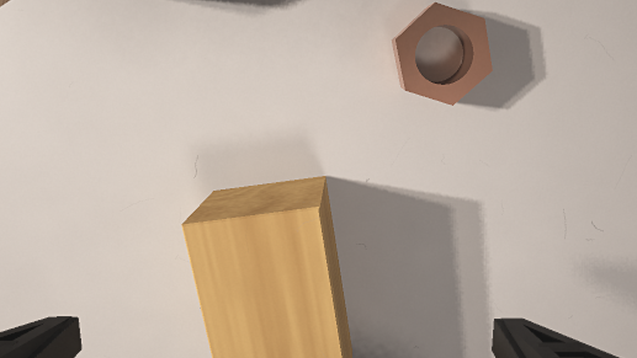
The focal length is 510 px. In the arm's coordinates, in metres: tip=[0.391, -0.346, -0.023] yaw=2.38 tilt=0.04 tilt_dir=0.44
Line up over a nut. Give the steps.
Nut: at (468, 65)
Going straight down, the gripper lands at: (313, 209)
Offset right in the image: about 0.055 m
Offset up in the image: about 0.045 m
Image right, in the arm's axes = (cos(yaw), sin(yaw)) = (cos(2.38), sin(2.38)) = (-0.724, 0.690)
Image up, in the arm's axes = (-sin(yaw), cos(yaw)) = (-0.690, -0.724)
Move = offset right * image right + offset up * image up = 0.055 * (-0.724, 0.690) + 0.045 * (-0.690, -0.724) = (-0.071, 0.005) m
Target = tip + move = (0.391, -0.346) + (-0.071, 0.005) = (0.320, -0.341) m
Distance to move = sqrt((-0.071)^2 + 0.005^2) = 0.071 m
Already lined up (within 0.02 m)? 0.071 >= 0.02, so no
